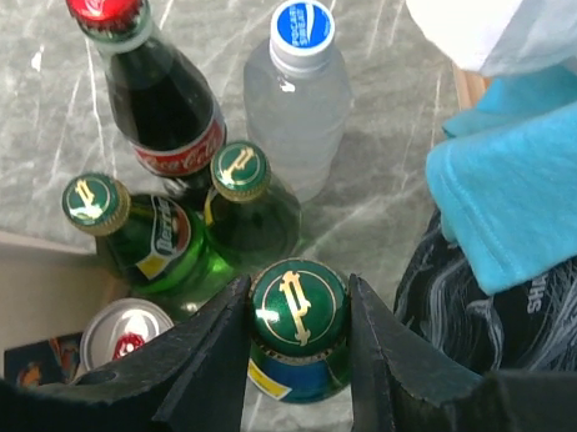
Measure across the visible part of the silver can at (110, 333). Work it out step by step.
Physical span ≈ 4.6 cm
Opposite edges: (80, 351), (158, 306)
Span in the image = sqrt((158 - 80)^2 + (351 - 306)^2) = 90 px
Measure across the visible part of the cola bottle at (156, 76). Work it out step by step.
Physical span ≈ 4.5 cm
Opposite edges: (111, 106), (186, 58)
Span in the image = sqrt((186 - 111)^2 + (106 - 58)^2) = 89 px
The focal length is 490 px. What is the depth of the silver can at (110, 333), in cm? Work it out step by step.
Distance from the camera = focal length * physical span / span in the image = 490 * 4.6 / 90 = 25.0 cm
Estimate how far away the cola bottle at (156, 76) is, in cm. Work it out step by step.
Distance from the camera = focal length * physical span / span in the image = 490 * 4.5 / 89 = 24.8 cm
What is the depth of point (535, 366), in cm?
15.1
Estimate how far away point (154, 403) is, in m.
0.066
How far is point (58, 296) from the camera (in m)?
0.291
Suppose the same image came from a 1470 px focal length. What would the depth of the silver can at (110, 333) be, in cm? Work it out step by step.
Distance from the camera = focal length * physical span / span in the image = 1470 * 4.6 / 90 = 75.1 cm
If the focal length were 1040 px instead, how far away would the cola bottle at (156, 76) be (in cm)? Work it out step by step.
Distance from the camera = focal length * physical span / span in the image = 1040 * 4.5 / 89 = 52.6 cm
